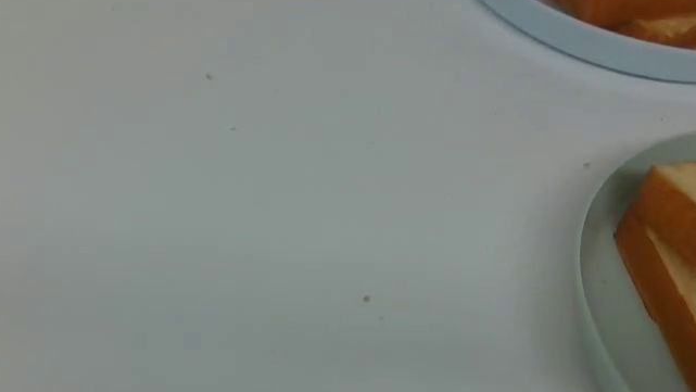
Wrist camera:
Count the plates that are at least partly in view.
Two plates.
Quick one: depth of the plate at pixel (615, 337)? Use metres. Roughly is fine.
approximately 0.29m
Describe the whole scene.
A mostly empty white surface with a few small crumbs or specks fills the view. At the right edge, a pale green plate and a light blue plate are partly visible, each holding pieces of bread with brown crusts.
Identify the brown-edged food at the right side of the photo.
It is sliced bread with a brown crust, possibly made into a sandwich.
